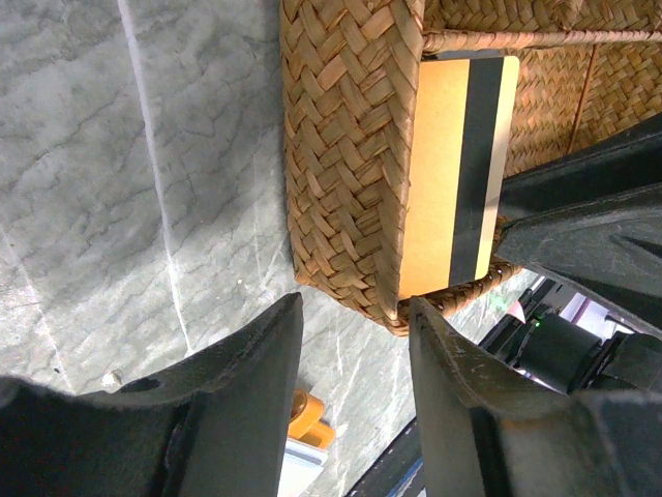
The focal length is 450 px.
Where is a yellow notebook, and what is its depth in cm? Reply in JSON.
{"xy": [467, 85], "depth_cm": 13.7}
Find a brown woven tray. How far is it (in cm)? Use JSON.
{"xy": [342, 227], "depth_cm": 14.9}
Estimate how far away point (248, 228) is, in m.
0.17
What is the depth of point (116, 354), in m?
0.15
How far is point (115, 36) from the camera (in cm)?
11.6
